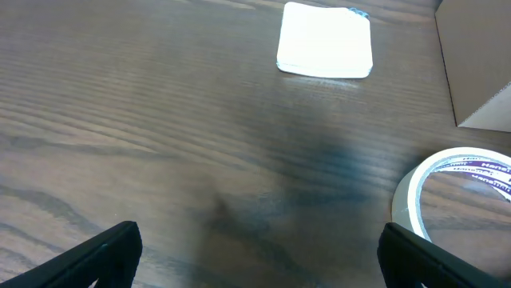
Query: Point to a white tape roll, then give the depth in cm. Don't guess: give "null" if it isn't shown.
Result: [451, 188], 18 cm
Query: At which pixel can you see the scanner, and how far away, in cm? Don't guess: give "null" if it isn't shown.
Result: null
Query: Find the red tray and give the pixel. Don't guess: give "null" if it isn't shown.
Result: null
